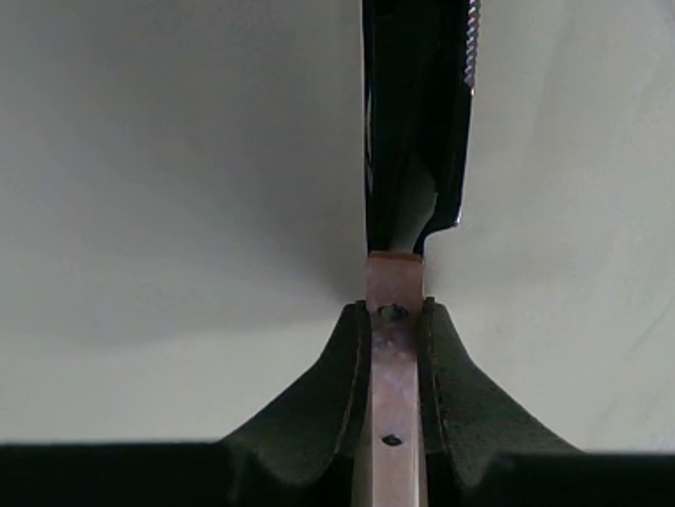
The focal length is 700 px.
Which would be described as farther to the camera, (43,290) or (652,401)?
(652,401)

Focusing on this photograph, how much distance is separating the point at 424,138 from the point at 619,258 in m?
0.064

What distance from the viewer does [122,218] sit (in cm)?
14.2

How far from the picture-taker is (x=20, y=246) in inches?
5.81

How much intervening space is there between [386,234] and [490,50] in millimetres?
39

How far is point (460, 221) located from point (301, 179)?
1.37 inches

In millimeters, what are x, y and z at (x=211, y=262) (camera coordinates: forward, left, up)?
(152, 27, -2)

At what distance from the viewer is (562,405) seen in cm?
19.7

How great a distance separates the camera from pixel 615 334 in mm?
174

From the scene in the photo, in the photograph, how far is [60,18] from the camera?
0.368ft

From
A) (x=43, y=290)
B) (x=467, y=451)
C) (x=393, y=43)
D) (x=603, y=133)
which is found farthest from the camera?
(x=43, y=290)

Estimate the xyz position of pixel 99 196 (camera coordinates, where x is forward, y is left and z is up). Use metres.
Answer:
(0.139, 0.046, 0.011)

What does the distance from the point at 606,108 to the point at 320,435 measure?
0.276ft

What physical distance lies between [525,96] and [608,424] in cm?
12.6

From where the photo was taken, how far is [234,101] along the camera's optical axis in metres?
0.123

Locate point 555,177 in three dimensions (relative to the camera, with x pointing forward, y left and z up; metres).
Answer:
(0.136, -0.044, 0.015)

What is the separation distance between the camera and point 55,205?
140 mm

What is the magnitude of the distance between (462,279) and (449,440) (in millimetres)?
84

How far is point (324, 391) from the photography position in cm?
9.5

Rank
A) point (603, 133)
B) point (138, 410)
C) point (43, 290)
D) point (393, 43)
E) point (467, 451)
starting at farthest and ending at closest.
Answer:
1. point (138, 410)
2. point (43, 290)
3. point (603, 133)
4. point (393, 43)
5. point (467, 451)

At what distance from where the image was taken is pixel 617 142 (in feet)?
0.427

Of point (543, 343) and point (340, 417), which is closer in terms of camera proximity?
point (340, 417)

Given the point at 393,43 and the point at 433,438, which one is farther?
the point at 393,43
